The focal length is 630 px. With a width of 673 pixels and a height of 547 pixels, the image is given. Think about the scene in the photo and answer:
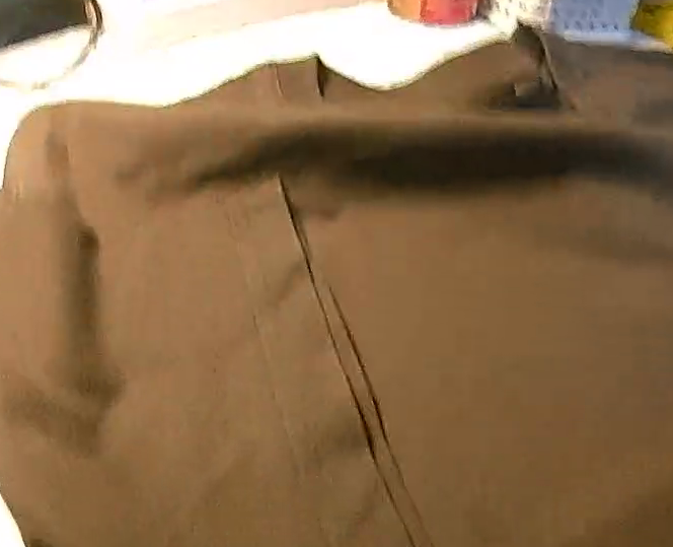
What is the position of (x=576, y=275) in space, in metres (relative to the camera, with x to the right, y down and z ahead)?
(0.082, -0.001, 0.205)

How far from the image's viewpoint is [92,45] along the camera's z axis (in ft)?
1.05

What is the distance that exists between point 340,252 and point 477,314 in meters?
0.05

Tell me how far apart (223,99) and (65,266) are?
118mm

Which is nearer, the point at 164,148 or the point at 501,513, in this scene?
the point at 501,513

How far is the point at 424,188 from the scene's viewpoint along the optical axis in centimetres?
21.7

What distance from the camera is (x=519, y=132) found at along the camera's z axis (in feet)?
0.70

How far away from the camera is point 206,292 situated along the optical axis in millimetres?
190

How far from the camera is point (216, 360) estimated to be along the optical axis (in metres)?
0.17

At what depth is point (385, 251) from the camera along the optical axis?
0.676 feet

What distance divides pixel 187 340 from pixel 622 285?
147 mm

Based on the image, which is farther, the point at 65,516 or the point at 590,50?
the point at 590,50

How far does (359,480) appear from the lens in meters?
0.15

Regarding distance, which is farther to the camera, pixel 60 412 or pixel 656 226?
pixel 656 226

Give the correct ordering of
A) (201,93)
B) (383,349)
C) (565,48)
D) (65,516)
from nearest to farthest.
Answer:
(65,516)
(383,349)
(201,93)
(565,48)

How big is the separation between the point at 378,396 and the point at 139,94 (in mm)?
198

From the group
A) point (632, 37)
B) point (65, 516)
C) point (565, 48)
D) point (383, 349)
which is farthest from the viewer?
point (632, 37)

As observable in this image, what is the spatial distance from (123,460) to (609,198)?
0.20m

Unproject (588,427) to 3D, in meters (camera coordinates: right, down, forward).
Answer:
(0.071, 0.043, 0.163)

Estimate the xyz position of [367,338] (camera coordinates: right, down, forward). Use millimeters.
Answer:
(9, 19, 181)

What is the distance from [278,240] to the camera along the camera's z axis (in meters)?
0.21

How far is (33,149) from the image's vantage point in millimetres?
210

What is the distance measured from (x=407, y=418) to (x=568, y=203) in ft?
0.37
